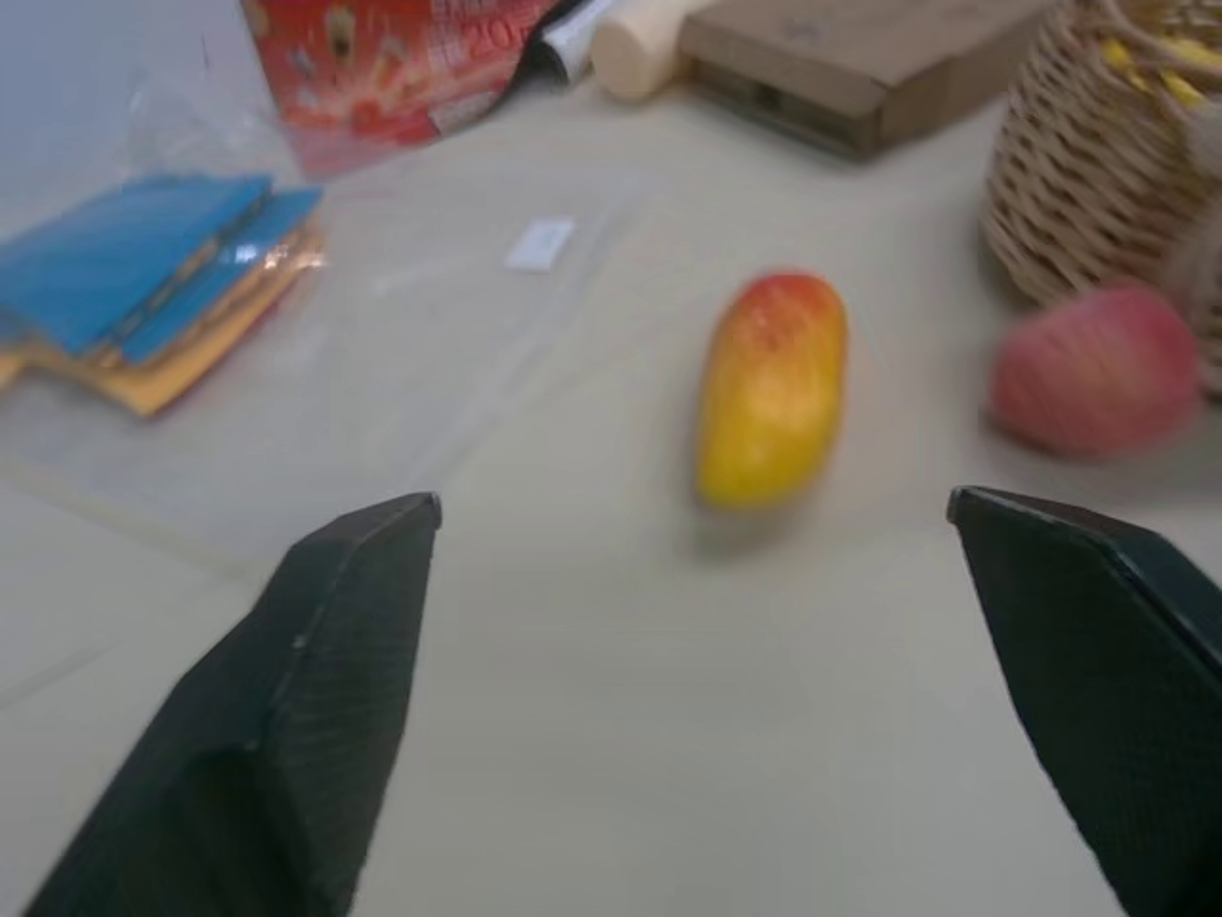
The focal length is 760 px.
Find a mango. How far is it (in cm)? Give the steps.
Pixel: (778, 352)
Endpoints: (704, 386), (842, 399)
Apparent size = sqrt((842 - 704)^2 + (399 - 386)^2) = 139 px
Physical size ≈ 4.9 cm
Depth = focal length * physical size / apparent size = 760 * 4.9 / 139 = 26.8 cm
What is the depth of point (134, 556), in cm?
30.0
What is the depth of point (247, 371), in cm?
37.9
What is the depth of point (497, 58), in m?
0.638
